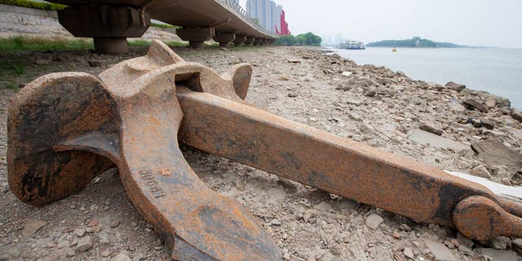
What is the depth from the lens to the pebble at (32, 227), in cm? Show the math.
Edge pixels: (23, 235), (44, 220)
Physical span across the line of sight ≈ 10.8 cm
Span in pixels = √((44 - 23)² + (235 - 220)²) = 26 px
Focal length ≈ 290 px
Distance from the camera = focal length · physical span / span in pixels = 290 · 10.8 / 26 = 120.5 cm
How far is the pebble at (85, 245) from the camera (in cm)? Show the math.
Edge pixels: (76, 245), (92, 245)
Physical span across the line of sight ≈ 6.6 cm
Span in pixels = 92 - 76 = 16 px
Distance from the camera = focal length · physical span / span in pixels = 290 · 6.6 / 16 = 119.6 cm
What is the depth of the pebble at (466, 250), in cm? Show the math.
Edge pixels: (457, 246), (474, 254)
Physical span across the line of sight ≈ 8.7 cm
Span in pixels = √((474 - 457)² + (254 - 246)²) = 19 px
Distance from the camera = focal length · physical span / span in pixels = 290 · 8.7 / 19 = 132.8 cm
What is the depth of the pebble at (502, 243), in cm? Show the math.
Edge pixels: (490, 243), (511, 243)
Physical span across the line of sight ≈ 10.2 cm
Span in pixels = 511 - 490 = 21 px
Distance from the camera = focal length · physical span / span in pixels = 290 · 10.2 / 21 = 140.9 cm
